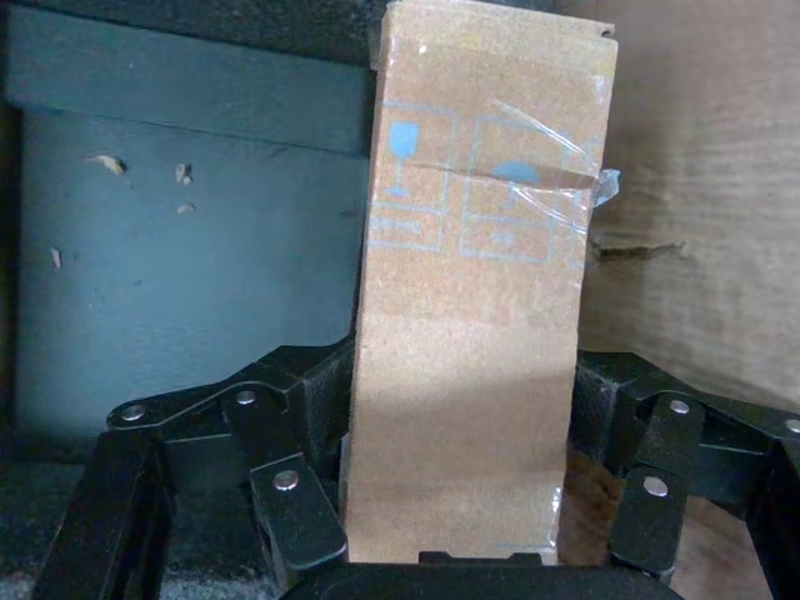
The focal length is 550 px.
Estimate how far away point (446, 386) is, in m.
0.124
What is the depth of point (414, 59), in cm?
11.7
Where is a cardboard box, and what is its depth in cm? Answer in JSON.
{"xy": [496, 71], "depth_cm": 11.8}
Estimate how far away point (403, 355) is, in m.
0.122
